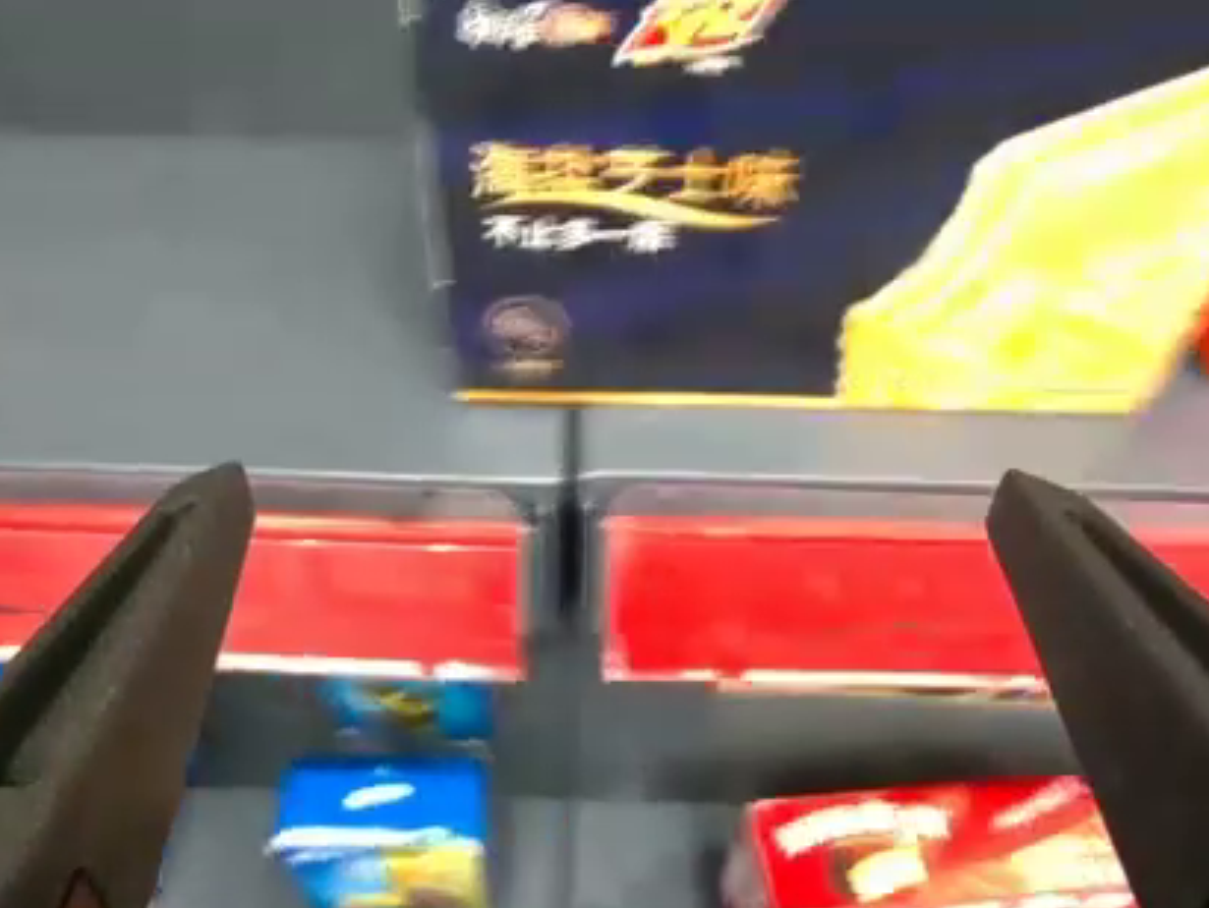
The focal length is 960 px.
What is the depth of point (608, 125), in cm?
17.4
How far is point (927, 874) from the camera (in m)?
0.448
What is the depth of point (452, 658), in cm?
23.1
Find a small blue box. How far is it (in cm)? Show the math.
Location: (375, 841)
Endpoints: (269, 841), (485, 841)
Size in the image = 485 - 269 = 216 px
Real size ≈ 10.0 cm
Distance from the camera = focal length * real size / size in the image = 960 * 10.0 / 216 = 44.4 cm
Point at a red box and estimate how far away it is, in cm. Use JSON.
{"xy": [912, 877], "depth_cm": 44.7}
